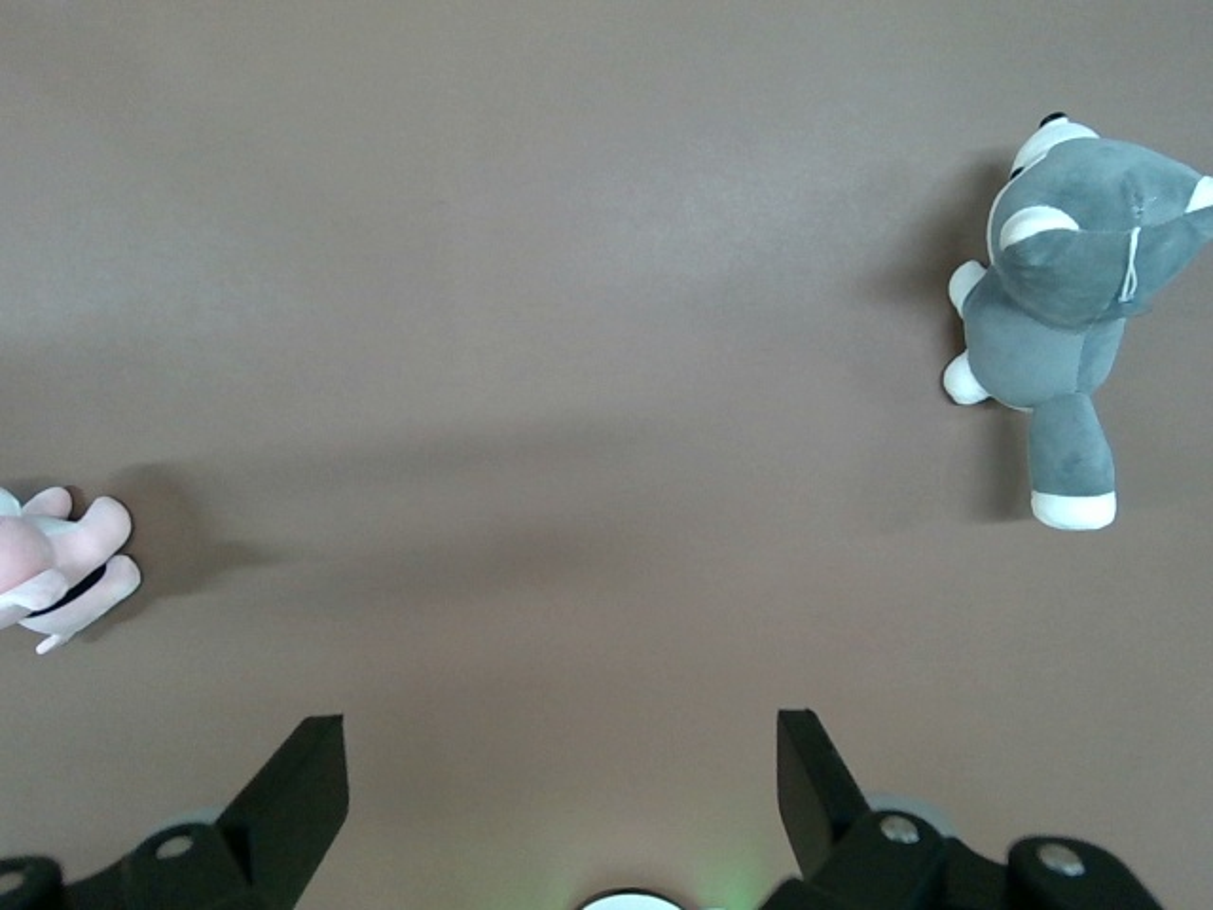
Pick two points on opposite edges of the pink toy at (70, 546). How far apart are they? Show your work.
True span ≈ 12.3 cm
Edges: (70, 493), (70, 637)
Span in the image = 637 − 493 = 144 px
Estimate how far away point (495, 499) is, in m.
0.63
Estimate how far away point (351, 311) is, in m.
0.60
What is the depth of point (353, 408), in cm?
61.8
